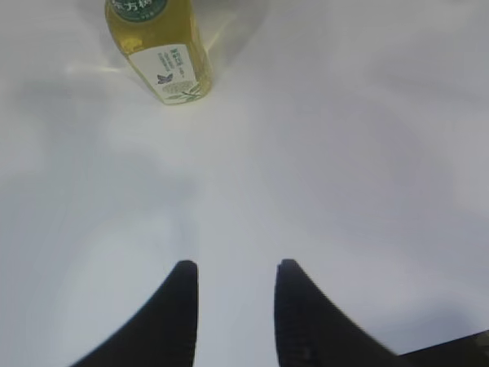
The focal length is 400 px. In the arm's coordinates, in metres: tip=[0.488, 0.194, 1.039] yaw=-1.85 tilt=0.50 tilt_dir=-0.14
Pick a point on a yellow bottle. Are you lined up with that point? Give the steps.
Yellow bottle: at (155, 33)
Spot straight below the gripper: (252, 250)
Error right in the image: about -0.066 m
Error up in the image: about 0.156 m
Image right, in the arm's axes = (cos(yaw), sin(yaw)) = (cos(-1.85), sin(-1.85)) = (-0.276, -0.961)
Image up, in the arm's axes = (-sin(yaw), cos(yaw)) = (0.961, -0.276)
Move = error right * image right + error up * image up = -0.066 * (-0.276, -0.961) + 0.156 * (0.961, -0.276) = (0.168, 0.020) m
Goal = tip + move = (0.488, 0.194) + (0.168, 0.020) = (0.656, 0.214) m
Length of the move = sqrt(0.168^2 + 0.020^2) = 0.169 m
Lined up (within 0.02 m)? 0.169 >= 0.02, so no
